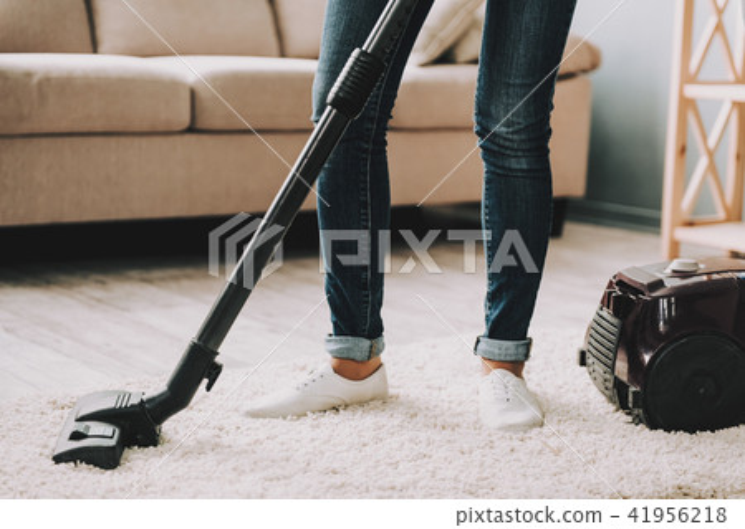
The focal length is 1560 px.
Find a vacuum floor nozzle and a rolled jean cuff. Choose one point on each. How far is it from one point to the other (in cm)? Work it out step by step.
Vacuum floor nozzle: pixel (105, 428), depth ≈ 247.4 cm
Rolled jean cuff: pixel (355, 347), depth ≈ 272.1 cm
Gap in the image plane ≈ 41.1 cm
Depth gap = 272.1 − 247.4 = 24.7 cm
Straight-line distance = √(gap in the image plane² + depth gap²) = √(41.1² + 24.7²) = 48.0 cm
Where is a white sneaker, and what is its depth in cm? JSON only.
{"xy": [322, 394], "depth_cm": 270.8}
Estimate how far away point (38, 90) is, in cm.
385.9
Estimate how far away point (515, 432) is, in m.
2.634
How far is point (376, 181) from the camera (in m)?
2.655
